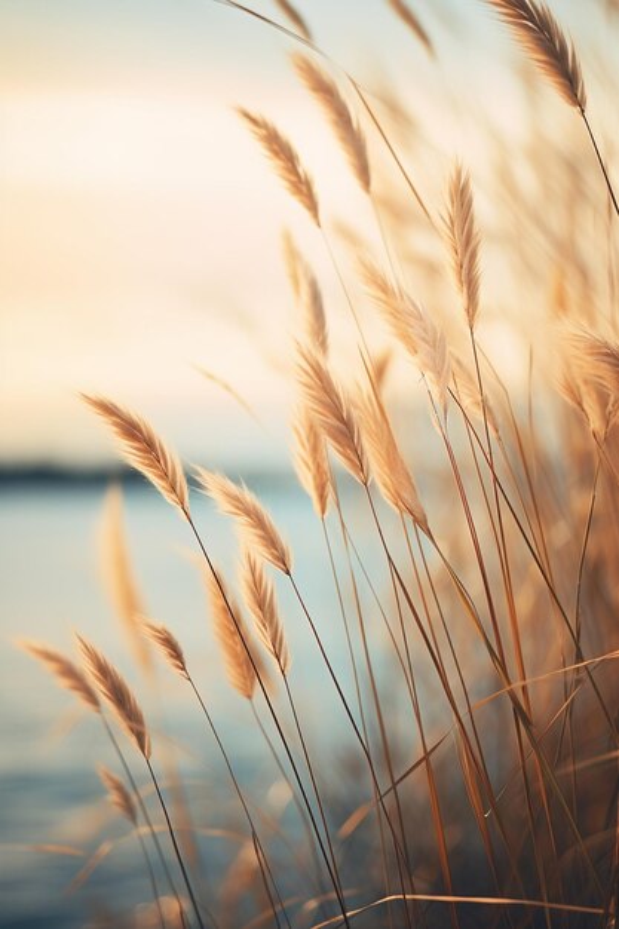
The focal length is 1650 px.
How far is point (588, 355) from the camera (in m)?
0.819
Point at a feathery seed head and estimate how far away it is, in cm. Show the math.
Location: (116, 695)
Edge pixels: (79, 635), (150, 751)
Apparent span = sqrt((150 - 79)^2 + (751 - 635)^2) = 136 px
Physical span ≈ 7.5 cm
Distance from the camera = focal length * physical span / apparent span = 1650 * 7.5 / 136 = 91.0 cm
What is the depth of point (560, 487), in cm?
135.2
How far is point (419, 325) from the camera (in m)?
0.856
